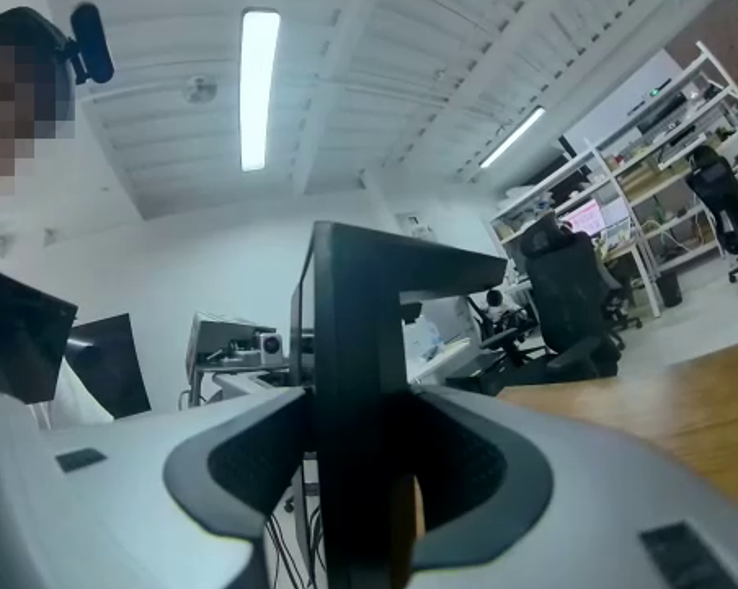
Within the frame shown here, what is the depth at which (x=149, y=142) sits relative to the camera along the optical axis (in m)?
1.296

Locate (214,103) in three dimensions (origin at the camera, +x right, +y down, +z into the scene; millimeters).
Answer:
(-1143, -1393, 1301)

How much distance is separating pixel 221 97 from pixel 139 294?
188.4 centimetres

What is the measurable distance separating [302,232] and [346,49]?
1809 millimetres

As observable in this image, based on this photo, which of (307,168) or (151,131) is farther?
(307,168)

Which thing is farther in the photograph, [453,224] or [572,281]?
[453,224]

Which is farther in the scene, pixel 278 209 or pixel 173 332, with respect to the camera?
pixel 278 209

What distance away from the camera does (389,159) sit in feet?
9.651

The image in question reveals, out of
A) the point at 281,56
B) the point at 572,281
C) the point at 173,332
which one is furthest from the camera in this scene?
the point at 173,332

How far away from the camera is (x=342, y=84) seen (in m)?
1.441

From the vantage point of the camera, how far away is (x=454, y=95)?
2.086 meters

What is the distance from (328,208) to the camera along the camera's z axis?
280.8 centimetres

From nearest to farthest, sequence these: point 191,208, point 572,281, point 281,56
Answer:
point 572,281 < point 281,56 < point 191,208

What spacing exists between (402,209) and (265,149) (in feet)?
6.053

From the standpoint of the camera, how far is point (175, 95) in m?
1.076

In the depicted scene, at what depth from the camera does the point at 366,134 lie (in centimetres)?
233.7

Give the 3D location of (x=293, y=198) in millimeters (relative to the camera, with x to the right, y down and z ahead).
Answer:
(-889, -1121, 2657)

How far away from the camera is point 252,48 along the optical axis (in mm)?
778

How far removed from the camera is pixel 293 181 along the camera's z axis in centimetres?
259.0

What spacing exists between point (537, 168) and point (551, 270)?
445.6cm

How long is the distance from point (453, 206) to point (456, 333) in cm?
213.3

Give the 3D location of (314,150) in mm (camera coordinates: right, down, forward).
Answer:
(-501, -1326, 2010)

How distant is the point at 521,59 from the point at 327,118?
2320mm
